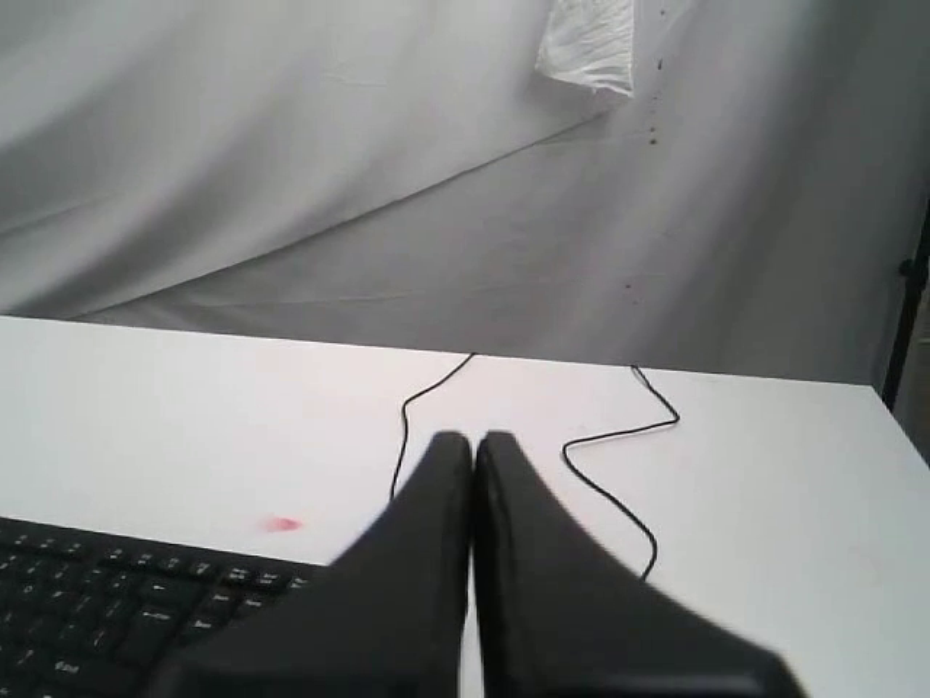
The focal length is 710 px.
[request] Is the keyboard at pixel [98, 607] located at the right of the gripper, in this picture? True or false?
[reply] false
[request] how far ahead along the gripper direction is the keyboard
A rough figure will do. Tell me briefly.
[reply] The keyboard: 21 cm.
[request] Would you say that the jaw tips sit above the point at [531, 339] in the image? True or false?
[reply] False.
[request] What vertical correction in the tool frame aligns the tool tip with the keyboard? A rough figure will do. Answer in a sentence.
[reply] Shift 21 cm down to line up.
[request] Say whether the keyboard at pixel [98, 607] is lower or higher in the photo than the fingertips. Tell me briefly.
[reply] The keyboard at pixel [98, 607] is lower in the photo.
